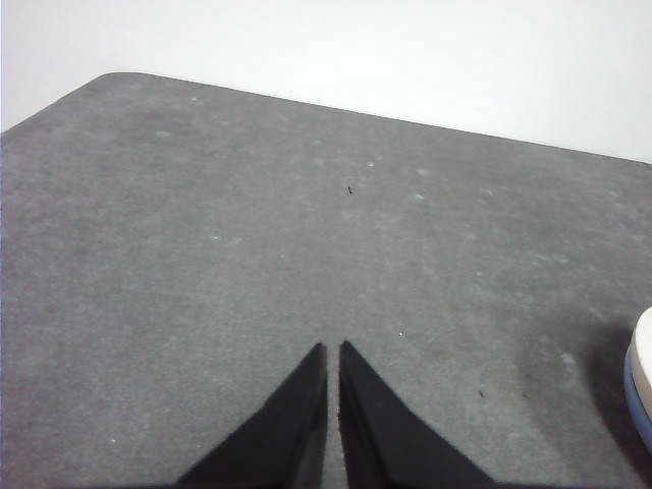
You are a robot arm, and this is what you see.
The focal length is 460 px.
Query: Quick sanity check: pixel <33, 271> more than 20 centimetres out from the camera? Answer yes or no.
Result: Yes
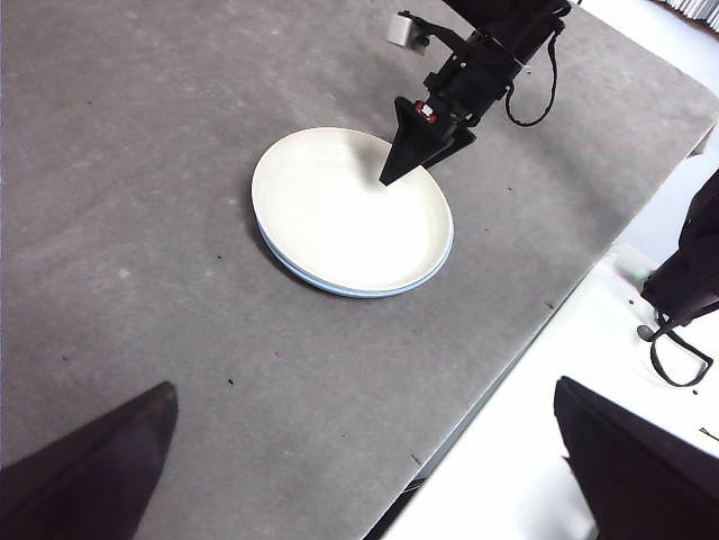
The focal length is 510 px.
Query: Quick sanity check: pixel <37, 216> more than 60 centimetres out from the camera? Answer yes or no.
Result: No
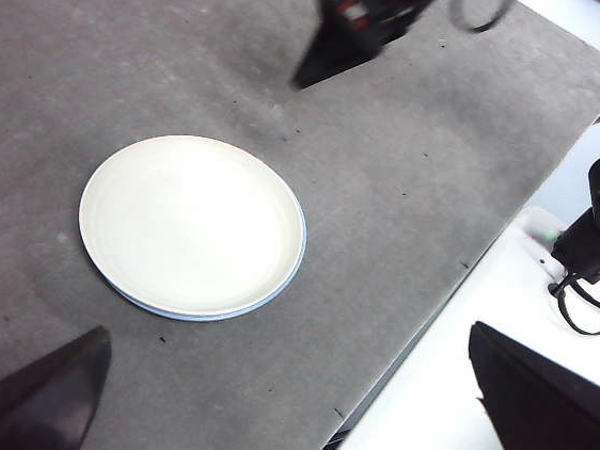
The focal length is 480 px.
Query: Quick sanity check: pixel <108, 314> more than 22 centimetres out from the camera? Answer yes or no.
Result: Yes
